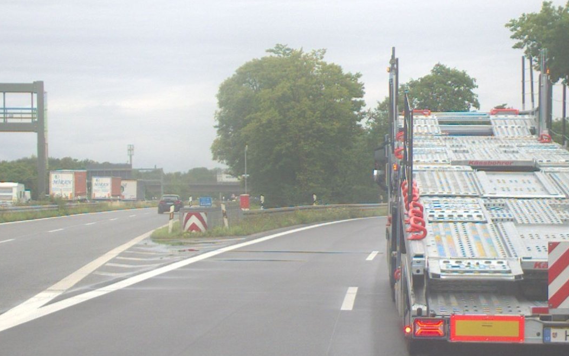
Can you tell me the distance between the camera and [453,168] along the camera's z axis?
22297 millimetres

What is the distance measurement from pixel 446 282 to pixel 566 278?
89cm

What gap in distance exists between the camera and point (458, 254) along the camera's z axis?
48.9ft

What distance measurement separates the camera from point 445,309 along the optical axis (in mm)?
13388

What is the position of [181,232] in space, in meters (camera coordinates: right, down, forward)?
(-3.39, 1.78, 61.03)

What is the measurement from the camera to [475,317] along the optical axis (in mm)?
13540

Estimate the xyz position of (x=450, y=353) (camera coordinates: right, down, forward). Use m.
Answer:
(1.20, 1.25, 13.40)

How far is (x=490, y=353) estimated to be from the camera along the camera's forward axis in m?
13.3

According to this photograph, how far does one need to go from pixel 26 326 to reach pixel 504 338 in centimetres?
865

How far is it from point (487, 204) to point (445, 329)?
4.83m

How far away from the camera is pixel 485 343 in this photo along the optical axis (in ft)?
44.0

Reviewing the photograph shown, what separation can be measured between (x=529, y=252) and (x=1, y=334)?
684cm

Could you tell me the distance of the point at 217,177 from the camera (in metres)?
72.4

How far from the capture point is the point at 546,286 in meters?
15.9

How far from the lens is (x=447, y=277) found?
14.1 metres

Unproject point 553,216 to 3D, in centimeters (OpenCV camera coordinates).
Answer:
(254, 36, 1756)

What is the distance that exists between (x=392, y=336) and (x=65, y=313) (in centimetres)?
1007
